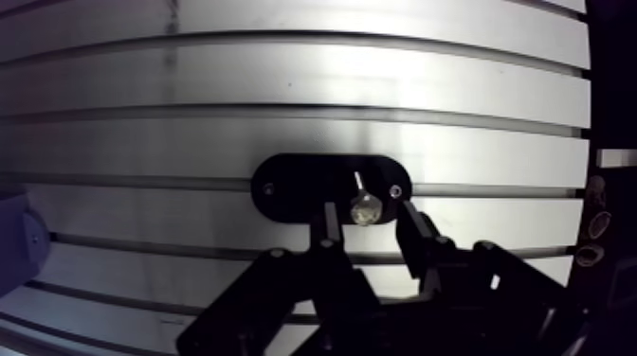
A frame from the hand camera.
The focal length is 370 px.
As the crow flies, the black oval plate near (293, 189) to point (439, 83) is 4.8in.
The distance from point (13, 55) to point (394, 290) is 14.6in.
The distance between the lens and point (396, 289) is 9.9in.
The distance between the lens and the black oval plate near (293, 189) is 9.1in.
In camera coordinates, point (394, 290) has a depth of 9.9in.
